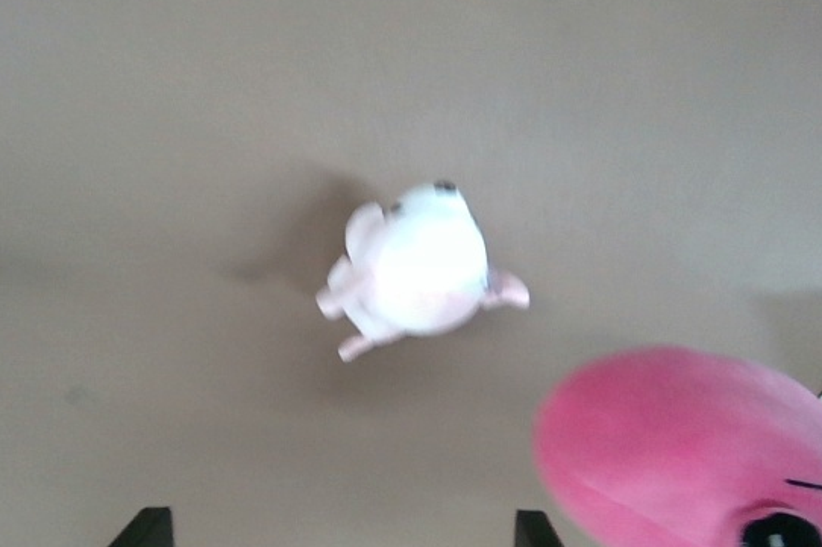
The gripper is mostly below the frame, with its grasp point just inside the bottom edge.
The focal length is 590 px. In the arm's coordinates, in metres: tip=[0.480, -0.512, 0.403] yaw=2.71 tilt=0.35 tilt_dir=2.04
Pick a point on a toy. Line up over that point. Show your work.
Toy: at (414, 275)
Spot straight below the gripper: (244, 266)
Offset right in the picture ≈ 0.108 m
Offset up in the picture ≈ 0.016 m
Picture right, in the arm's axes = (cos(yaw), sin(yaw)) = (cos(2.71), sin(2.71)) = (-0.908, 0.418)
Picture up, in the arm's axes = (-sin(yaw), cos(yaw)) = (-0.418, -0.908)
Move = offset right × picture right + offset up × picture up = 0.108 × (-0.908, 0.418) + 0.016 × (-0.418, -0.908) = (-0.105, 0.031) m
Target = tip + move = (0.480, -0.512) + (-0.105, 0.031) = (0.375, -0.481) m
Distance to move = √((-0.105)² + 0.031²) = 0.109 m
Lined up before the move (within 0.02 m)? 0.109 ≥ 0.02, so no
